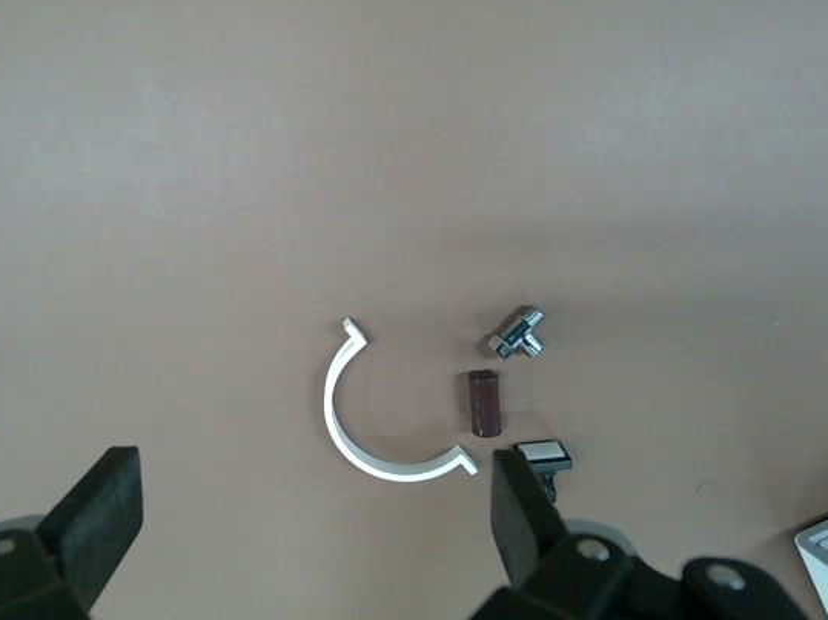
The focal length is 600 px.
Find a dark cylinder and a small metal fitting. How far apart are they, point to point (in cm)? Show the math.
Dark cylinder: pixel (483, 381), depth ≈ 57.6 cm
Small metal fitting: pixel (518, 336), depth ≈ 57.6 cm
Offset in the image plane ≈ 5.5 cm
Depth offset = 57.6 − 57.6 = 0.0 cm
Straight-line distance = √(offset in the image plane² + depth offset²) = √(5.5² + 0.0²) = 5.5 cm
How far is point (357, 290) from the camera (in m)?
0.589
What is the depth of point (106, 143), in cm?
56.8
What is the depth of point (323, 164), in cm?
57.3
